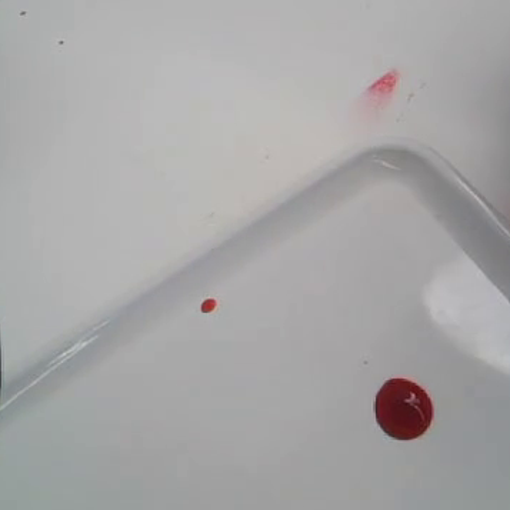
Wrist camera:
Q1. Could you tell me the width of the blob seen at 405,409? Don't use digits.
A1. twenty-two millimetres

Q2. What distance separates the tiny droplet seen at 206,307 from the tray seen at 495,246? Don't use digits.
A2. one hundred twenty-six millimetres

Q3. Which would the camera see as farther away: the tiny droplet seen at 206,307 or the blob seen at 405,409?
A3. the tiny droplet

